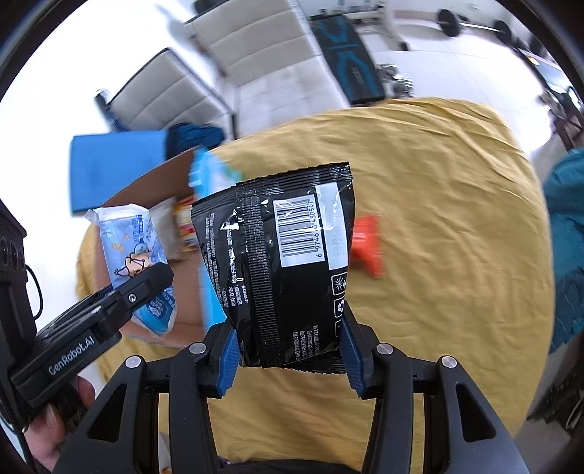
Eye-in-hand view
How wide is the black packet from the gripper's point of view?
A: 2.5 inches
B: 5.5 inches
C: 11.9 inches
A
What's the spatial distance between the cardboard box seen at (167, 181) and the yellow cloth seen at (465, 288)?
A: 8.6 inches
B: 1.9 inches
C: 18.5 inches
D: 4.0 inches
C
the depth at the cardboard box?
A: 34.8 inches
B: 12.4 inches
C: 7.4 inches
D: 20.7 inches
B
